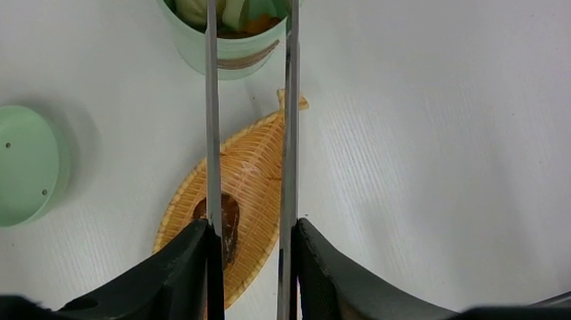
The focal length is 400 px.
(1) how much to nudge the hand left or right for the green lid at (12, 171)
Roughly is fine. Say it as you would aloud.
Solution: twenty-three centimetres to the left
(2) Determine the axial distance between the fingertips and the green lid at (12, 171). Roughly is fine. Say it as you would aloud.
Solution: seventeen centimetres
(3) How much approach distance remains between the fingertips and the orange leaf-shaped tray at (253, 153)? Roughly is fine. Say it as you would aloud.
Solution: nineteen centimetres
